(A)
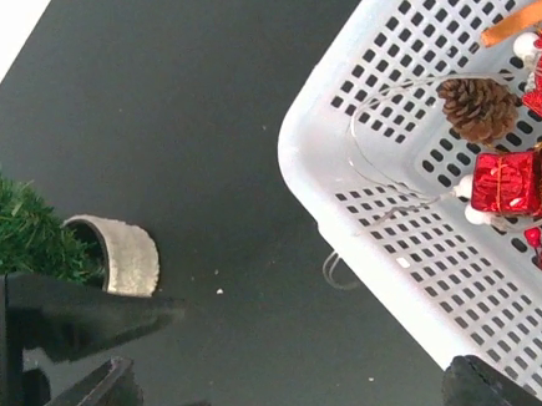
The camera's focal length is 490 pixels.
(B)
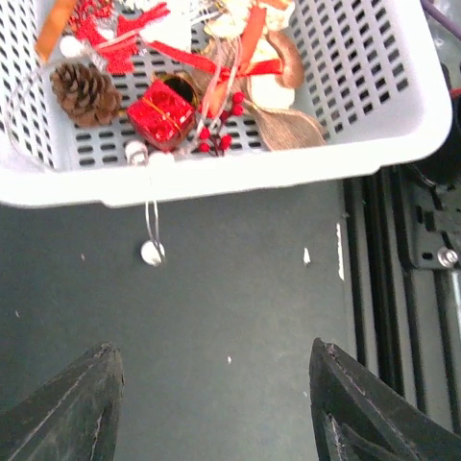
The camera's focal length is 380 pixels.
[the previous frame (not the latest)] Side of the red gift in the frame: right.
